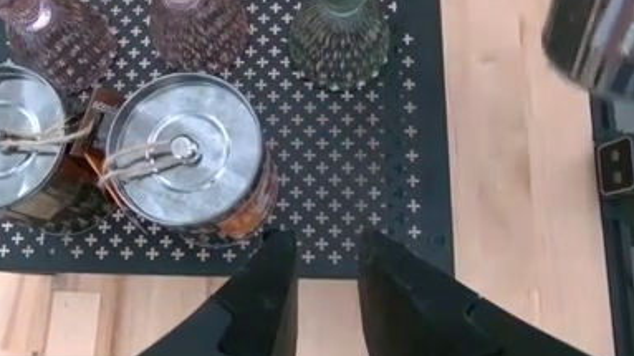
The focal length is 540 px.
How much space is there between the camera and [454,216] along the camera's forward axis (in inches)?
18.77

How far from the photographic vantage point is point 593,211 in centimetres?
48.1

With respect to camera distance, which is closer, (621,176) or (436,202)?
(436,202)

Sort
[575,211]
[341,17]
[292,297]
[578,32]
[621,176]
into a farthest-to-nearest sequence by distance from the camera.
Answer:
[575,211] → [621,176] → [341,17] → [578,32] → [292,297]

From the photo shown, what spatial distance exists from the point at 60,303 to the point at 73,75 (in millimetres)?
220

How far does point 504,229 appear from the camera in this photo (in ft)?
1.56

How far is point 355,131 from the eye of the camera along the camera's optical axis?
349mm

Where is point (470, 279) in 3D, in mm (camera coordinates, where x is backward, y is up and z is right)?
(-466, -86, 129)

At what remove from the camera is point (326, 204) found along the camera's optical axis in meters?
0.34

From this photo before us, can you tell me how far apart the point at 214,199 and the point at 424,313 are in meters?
0.19

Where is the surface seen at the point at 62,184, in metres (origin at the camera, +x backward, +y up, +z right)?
(-0.260, -0.003, -0.128)

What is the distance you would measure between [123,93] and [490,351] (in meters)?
0.33

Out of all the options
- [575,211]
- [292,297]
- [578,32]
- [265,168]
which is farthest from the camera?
[575,211]

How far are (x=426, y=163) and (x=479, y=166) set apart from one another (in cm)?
16.0

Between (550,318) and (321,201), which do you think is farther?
(550,318)

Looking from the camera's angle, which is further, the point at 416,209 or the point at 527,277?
the point at 527,277

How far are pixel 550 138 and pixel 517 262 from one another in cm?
11.7

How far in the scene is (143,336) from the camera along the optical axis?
44.8 cm

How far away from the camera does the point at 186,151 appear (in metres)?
0.25

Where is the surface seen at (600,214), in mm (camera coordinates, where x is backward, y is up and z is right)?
(-481, -31, 244)

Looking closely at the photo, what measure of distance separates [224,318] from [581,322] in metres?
0.47

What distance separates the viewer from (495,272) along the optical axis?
468 mm

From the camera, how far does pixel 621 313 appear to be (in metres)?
0.46
